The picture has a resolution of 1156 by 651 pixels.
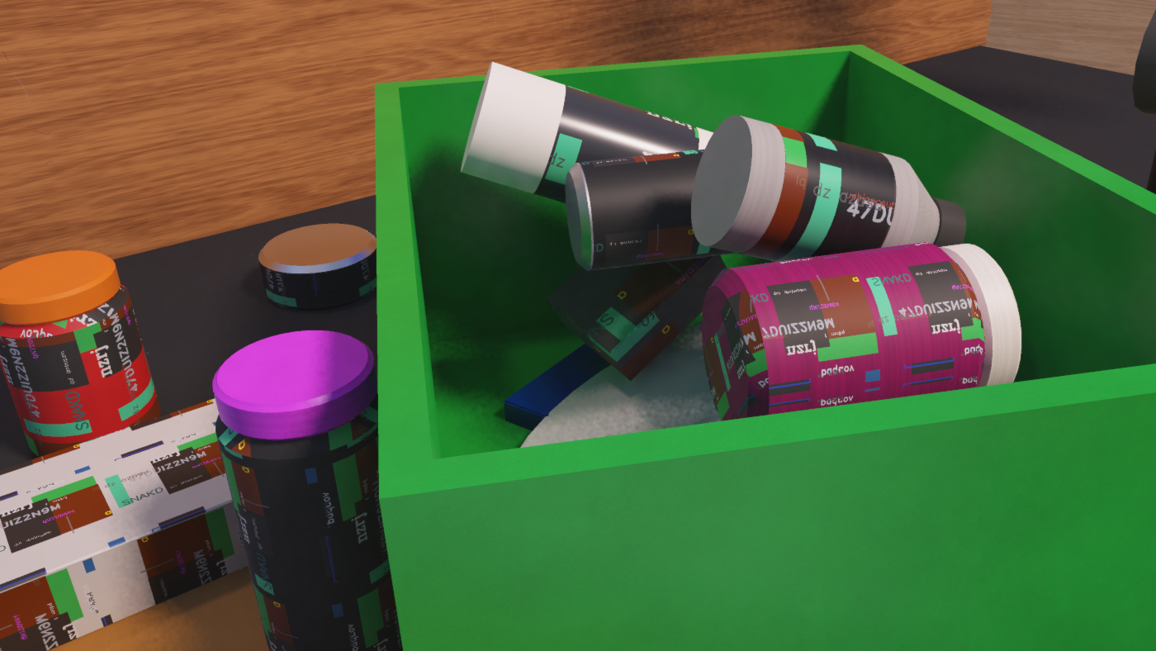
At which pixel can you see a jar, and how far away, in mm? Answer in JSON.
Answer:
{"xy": [858, 329], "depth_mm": 373}

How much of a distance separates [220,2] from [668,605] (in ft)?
2.227

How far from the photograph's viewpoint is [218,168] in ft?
2.742

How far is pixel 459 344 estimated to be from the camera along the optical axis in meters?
0.657

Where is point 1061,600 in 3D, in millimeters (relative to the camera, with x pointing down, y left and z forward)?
(82, -144, 303)

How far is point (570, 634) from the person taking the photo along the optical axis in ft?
0.900

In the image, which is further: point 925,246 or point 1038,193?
point 1038,193

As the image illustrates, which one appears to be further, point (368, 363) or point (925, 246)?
point (925, 246)

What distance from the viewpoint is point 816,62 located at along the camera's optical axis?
620mm

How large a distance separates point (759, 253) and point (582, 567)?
203 millimetres

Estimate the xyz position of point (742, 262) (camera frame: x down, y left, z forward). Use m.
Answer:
(-0.042, -0.109, 0.674)

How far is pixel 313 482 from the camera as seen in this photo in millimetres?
365

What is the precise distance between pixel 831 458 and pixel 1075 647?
12.1 centimetres

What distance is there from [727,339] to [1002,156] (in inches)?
7.17

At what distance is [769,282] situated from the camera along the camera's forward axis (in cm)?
38.2

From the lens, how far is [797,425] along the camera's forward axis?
0.264m

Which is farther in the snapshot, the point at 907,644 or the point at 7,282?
the point at 7,282

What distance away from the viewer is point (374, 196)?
0.922 metres
